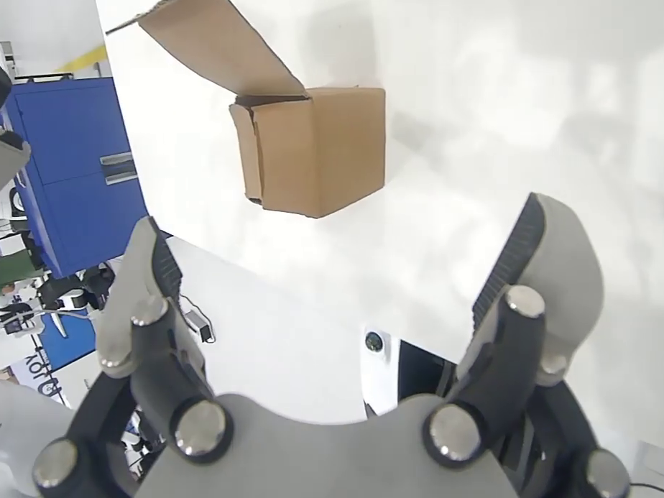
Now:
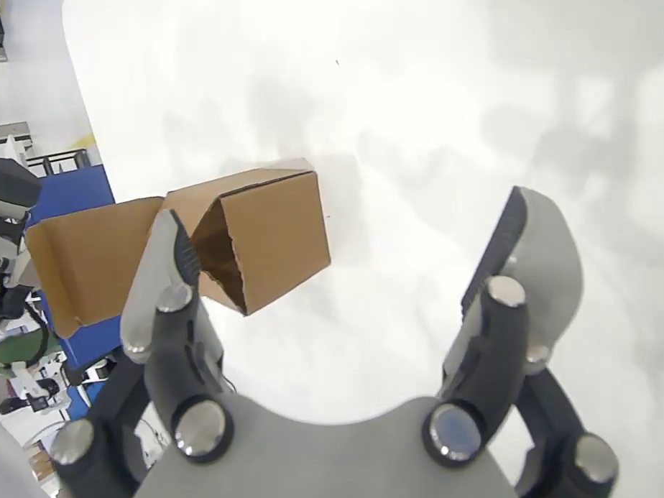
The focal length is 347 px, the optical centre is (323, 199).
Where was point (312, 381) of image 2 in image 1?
[312, 263]
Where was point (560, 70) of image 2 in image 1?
out of view
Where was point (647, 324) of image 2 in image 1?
[646, 160]
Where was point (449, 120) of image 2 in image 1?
out of view
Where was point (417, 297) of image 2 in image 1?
[433, 160]
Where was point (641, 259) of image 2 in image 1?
[650, 97]
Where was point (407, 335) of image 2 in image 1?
[417, 201]
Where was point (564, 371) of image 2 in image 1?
hidden
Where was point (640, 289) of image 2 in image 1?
[645, 127]
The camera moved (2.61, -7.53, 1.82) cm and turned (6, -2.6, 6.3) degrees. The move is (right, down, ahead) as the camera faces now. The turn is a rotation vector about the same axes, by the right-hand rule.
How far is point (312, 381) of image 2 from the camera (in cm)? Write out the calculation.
Same point in image 1: (312, 263)
Lens distortion: small
Without the rotation = (312, 263) rotated by (-6, 2.6, -6.3) degrees = (337, 301)
Parallax in y = 301 - 381 = -80 px
Pixels from centre = 301 - 199 = 102 px
Depth = (focal length * move down - pixels from centre * move ahead) / parallax = (347 * (-7.53) - 102 * 1.82) / (-80) = (-2612.91 - 185.64) / (-80) = -2798.55 / (-80) = 35.0 cm
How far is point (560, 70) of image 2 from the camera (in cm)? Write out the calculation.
Same point in image 1: out of view, so can't triangulate
Depth by eye ≈ 14.4 cm
